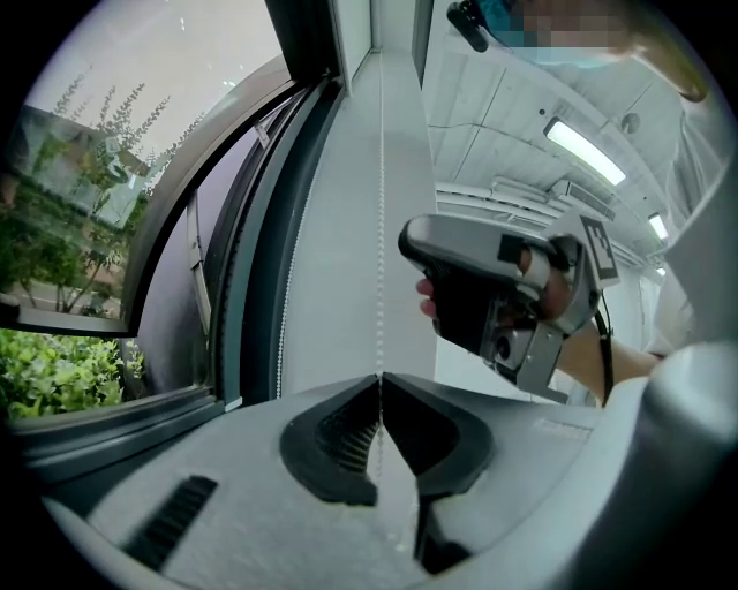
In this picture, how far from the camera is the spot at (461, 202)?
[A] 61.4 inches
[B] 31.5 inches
[A] 61.4 inches
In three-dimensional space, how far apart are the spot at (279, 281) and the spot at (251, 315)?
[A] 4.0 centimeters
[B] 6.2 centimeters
[B] 6.2 centimeters
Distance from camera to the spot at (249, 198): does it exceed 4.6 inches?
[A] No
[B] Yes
[B] Yes
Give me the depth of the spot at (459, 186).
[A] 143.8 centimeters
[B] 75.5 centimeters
[A] 143.8 centimeters
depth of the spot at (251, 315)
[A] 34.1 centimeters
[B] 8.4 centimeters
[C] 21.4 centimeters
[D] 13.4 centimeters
[C] 21.4 centimeters
